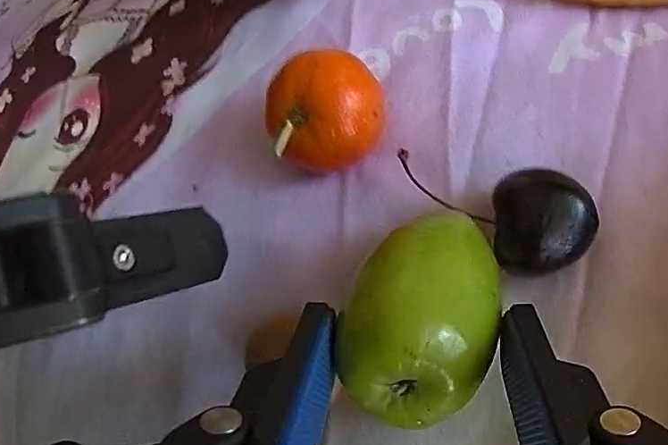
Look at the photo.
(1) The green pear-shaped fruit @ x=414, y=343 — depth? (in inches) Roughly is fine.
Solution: 4 inches.
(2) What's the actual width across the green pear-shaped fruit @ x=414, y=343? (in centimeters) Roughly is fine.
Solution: 3 centimeters.
